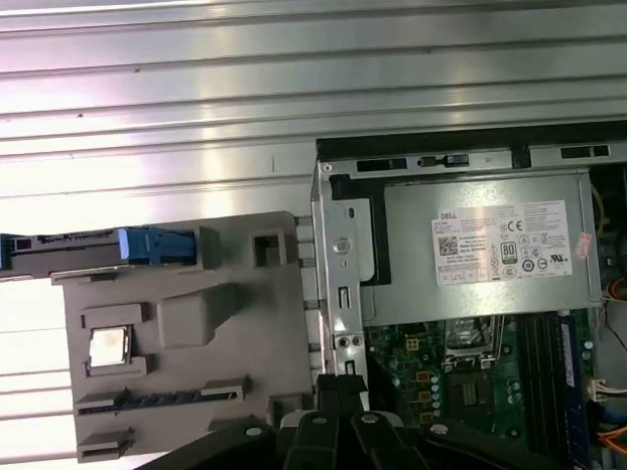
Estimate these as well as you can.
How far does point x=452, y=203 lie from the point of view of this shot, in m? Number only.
0.222

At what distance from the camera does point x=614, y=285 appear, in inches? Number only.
13.3

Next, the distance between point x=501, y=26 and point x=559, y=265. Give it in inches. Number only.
11.4

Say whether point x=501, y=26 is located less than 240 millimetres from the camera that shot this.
No

